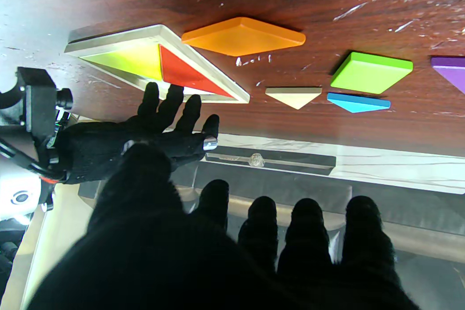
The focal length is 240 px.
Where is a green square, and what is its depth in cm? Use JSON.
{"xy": [369, 72], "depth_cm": 19.7}
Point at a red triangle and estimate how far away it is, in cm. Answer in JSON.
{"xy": [181, 75], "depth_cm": 26.0}
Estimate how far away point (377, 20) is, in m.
0.150
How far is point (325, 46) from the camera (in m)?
0.188
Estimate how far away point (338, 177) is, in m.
0.555
